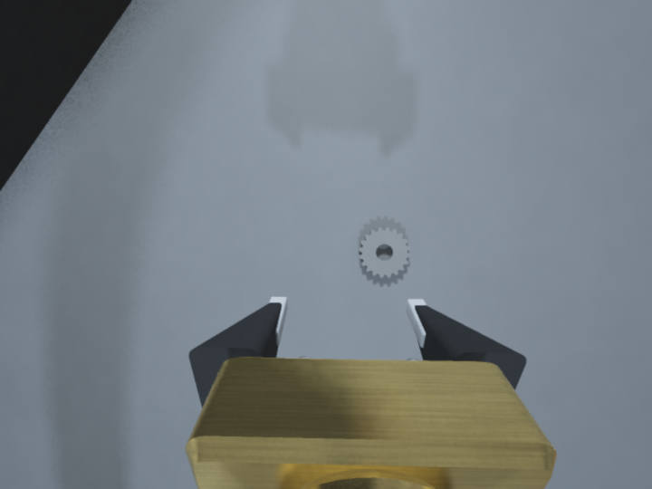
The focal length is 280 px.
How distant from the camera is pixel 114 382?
10.58 inches

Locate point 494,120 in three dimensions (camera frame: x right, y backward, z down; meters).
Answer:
(0.136, -0.222, -0.100)

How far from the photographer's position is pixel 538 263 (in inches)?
8.85

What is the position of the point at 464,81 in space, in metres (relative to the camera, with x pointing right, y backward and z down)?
(0.112, -0.223, -0.132)

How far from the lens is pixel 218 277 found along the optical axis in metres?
0.25

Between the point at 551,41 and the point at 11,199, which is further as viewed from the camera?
the point at 11,199

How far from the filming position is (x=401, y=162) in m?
0.23

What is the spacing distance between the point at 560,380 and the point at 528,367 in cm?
2.8

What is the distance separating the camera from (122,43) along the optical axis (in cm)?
25.0

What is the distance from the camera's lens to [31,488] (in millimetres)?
285

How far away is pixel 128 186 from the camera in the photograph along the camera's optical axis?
25.7cm

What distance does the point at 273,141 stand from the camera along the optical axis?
0.791 ft

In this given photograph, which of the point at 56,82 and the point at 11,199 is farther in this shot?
the point at 56,82

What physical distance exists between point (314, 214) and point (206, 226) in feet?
0.33

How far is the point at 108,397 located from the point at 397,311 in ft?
0.96

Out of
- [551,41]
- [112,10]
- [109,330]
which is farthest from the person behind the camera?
[112,10]

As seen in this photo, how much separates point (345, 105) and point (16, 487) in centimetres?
50.4
